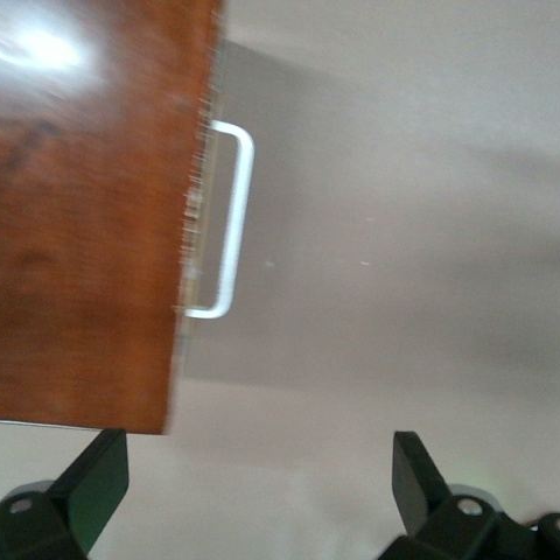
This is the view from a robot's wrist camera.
Horizontally, the handle at (x=232, y=222) is offset from the gripper to the left.
Relative to where the jaws point in the wrist view, the handle at (x=232, y=222) is 10.4 centimeters up.
Moving straight along its axis, the tool tip reaches the level of the handle at (x=232, y=222) after 38.7 centimeters.
